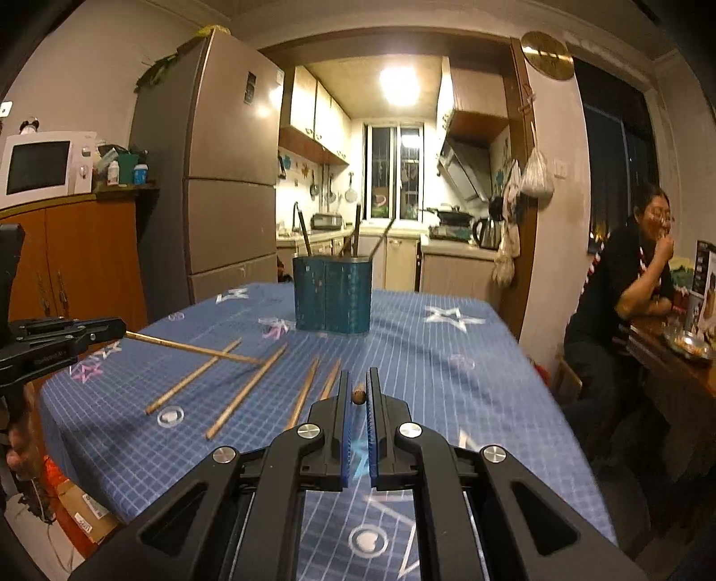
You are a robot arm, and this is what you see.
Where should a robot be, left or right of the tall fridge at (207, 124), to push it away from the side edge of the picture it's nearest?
Left
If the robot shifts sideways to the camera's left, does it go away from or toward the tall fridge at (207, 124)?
Toward
